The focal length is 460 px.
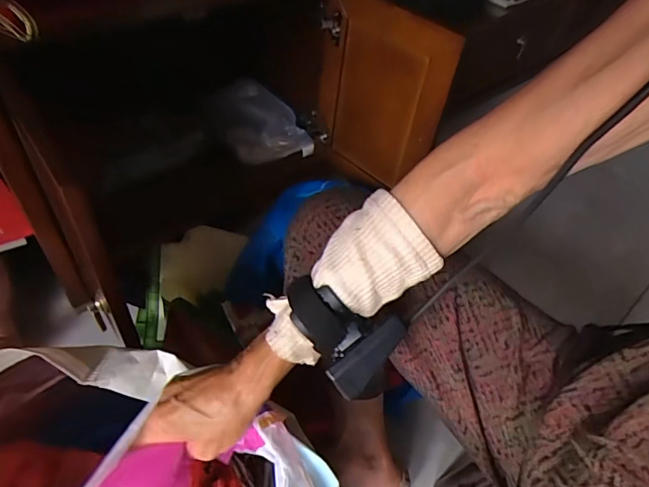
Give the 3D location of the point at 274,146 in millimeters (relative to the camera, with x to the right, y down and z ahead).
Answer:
(-110, -216, 1020)

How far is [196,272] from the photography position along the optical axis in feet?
2.878

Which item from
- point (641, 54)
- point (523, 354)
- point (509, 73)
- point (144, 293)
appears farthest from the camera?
point (509, 73)

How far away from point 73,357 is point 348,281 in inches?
10.89

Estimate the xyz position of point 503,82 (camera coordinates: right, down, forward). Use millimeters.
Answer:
(574, -518, 1471)

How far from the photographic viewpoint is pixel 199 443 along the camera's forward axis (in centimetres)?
33.7

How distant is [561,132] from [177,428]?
0.318 meters

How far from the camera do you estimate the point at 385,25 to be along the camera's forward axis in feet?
2.384

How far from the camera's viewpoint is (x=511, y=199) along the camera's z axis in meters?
0.306

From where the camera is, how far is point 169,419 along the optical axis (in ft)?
1.107

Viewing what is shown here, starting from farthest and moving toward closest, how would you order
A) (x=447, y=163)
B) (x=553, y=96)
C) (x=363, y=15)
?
(x=363, y=15)
(x=447, y=163)
(x=553, y=96)

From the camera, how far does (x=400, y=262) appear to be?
12.50 inches

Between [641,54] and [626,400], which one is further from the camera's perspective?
[626,400]

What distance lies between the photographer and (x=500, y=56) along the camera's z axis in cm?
136.1

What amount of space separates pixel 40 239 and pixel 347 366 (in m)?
0.569

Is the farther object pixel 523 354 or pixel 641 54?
pixel 523 354

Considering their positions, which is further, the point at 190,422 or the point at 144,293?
the point at 144,293

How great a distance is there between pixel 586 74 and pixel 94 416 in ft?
2.018

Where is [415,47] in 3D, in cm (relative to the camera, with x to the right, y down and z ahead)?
(14.1, -30.5, 71.3)

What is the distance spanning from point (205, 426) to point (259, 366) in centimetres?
5.9

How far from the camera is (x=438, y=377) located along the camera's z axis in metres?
0.414

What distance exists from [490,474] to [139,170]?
2.531 ft

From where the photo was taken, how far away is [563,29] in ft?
4.997
